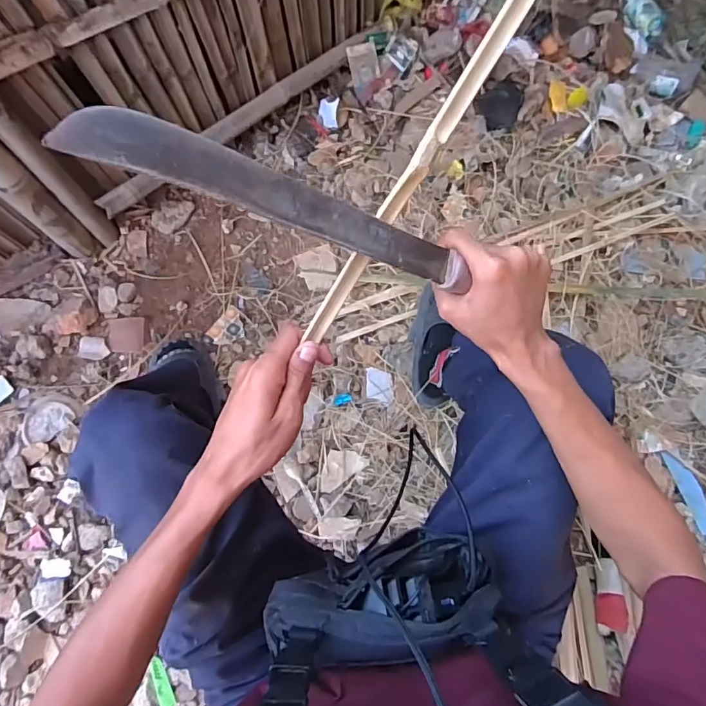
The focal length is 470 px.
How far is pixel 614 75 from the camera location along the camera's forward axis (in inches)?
48.20

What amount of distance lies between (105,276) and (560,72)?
1.25m

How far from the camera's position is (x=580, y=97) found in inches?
47.10

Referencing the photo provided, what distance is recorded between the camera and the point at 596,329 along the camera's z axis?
1084mm

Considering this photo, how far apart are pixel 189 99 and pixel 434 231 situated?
626 millimetres

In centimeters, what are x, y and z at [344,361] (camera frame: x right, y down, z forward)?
(-1.9, 2.0, 107.5)

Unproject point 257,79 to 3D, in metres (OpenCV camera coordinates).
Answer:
(-0.227, -0.648, 1.138)

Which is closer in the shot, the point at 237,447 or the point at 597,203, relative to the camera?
the point at 237,447

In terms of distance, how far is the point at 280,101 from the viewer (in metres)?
1.17

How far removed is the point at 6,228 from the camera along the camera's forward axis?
108.9 cm

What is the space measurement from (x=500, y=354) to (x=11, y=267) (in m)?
1.20

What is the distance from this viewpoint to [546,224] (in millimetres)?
1116

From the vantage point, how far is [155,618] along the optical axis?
1.273ft

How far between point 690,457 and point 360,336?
0.79 meters

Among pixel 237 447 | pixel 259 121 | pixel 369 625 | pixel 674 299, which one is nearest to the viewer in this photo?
pixel 237 447

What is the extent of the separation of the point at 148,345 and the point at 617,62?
1.36 metres

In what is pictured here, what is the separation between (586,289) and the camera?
1066 millimetres

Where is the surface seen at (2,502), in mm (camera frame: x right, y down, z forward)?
(-754, 323, 1017)

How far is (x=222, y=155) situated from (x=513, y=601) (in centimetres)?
54.9

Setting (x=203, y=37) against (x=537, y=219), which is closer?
(x=203, y=37)

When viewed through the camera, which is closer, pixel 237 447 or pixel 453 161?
pixel 237 447

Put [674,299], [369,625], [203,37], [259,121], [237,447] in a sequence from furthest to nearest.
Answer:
[259,121] > [674,299] > [203,37] > [369,625] > [237,447]

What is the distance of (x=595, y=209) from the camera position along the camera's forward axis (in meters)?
1.14
